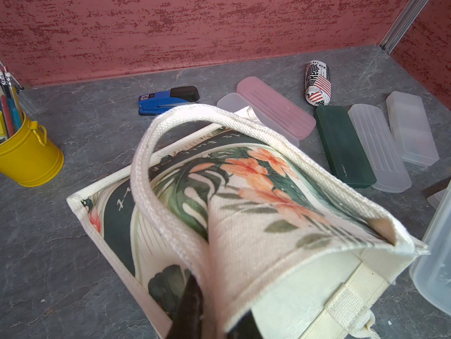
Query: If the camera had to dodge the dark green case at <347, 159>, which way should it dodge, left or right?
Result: Left.
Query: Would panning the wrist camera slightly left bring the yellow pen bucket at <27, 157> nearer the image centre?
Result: Yes.
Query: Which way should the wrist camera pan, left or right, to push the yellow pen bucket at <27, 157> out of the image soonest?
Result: Right.
